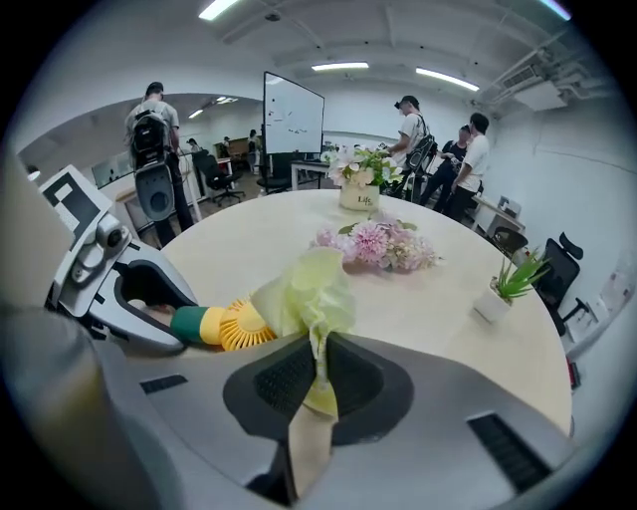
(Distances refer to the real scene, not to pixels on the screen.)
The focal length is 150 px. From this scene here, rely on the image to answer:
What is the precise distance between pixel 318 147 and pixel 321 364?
2.817m

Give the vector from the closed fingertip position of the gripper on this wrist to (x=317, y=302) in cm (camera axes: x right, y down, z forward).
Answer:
(0.4, -2.1, 0.0)

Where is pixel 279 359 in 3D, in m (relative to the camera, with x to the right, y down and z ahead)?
(-0.022, 0.051, 0.067)

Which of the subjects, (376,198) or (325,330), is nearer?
(325,330)

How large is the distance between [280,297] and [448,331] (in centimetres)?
21.4

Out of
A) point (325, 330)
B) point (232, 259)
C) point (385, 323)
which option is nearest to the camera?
point (325, 330)

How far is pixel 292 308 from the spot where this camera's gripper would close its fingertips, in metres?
0.022

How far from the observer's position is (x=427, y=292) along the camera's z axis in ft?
0.669

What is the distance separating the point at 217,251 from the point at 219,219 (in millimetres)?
165

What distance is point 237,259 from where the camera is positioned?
236mm

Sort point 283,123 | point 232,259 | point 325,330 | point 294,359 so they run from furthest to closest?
point 283,123, point 232,259, point 325,330, point 294,359

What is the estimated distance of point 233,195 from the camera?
2.723 meters

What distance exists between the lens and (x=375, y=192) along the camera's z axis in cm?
41.8

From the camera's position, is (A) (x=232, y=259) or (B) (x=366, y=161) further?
(B) (x=366, y=161)

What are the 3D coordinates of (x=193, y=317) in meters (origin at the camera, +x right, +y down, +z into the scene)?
(-0.126, 0.058, 0.116)

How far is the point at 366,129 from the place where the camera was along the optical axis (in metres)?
3.235

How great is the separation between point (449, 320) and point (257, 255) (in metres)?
0.316

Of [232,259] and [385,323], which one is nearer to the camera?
[385,323]

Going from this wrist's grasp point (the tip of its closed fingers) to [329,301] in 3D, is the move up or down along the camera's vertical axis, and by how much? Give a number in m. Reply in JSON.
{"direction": "up", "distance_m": 0.022}

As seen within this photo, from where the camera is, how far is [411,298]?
19.5cm

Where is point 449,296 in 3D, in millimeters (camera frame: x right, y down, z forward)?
(208, 62, 198)

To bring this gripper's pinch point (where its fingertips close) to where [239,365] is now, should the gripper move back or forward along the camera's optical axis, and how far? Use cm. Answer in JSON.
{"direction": "back", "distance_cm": 5.1}

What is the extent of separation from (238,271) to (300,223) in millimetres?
188

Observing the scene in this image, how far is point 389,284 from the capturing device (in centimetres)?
21.4

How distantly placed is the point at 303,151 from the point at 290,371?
246.2 cm

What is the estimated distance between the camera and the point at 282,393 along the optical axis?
0.206 feet

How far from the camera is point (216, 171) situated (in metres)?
2.308
